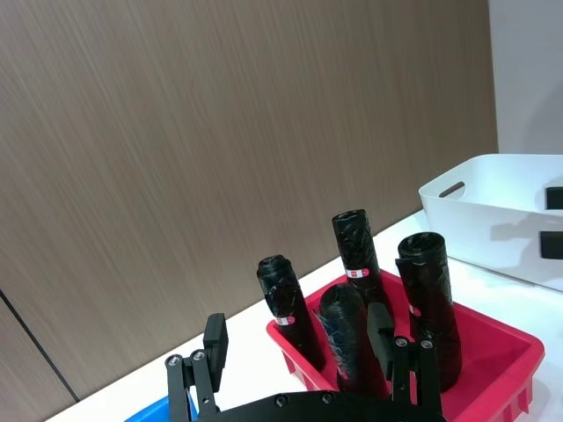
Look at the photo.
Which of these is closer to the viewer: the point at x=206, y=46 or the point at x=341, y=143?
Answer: The point at x=206, y=46
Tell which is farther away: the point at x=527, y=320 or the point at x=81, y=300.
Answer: The point at x=81, y=300
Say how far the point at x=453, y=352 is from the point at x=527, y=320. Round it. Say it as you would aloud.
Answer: Five inches
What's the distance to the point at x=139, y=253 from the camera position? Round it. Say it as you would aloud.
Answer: Twenty-one inches
